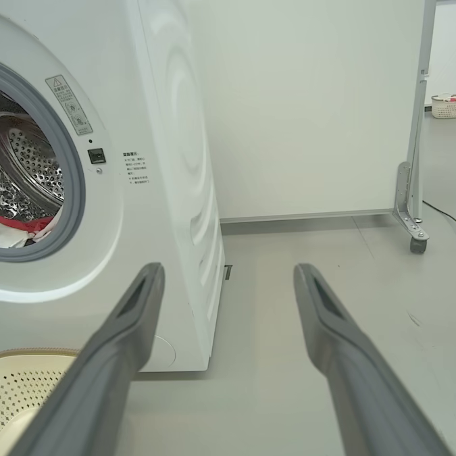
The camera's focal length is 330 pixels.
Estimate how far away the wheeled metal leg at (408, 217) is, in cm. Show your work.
Physical size ≈ 24.6 cm
Opposite edges: (397, 174), (418, 252)
Size in pixels = √((418 − 397)² + (252 − 174)²) = 81 px
Distance from the camera = focal length × physical size ÷ size in pixels = 330 × 24.6 ÷ 81 = 100.2 cm
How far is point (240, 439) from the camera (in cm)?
53.3
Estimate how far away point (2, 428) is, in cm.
57.8
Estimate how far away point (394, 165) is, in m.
0.979
